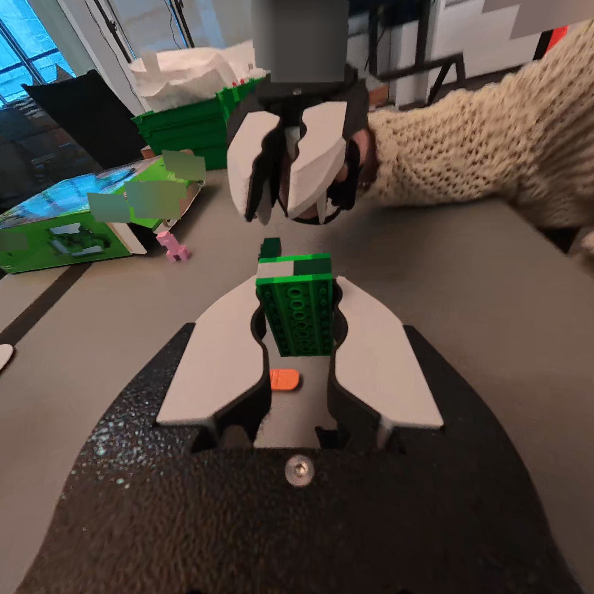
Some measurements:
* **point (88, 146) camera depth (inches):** 40.9
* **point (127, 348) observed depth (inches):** 9.7
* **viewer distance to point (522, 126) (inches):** 9.8
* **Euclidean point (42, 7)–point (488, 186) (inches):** 187.5
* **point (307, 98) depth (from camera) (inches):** 6.6
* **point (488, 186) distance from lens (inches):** 10.6
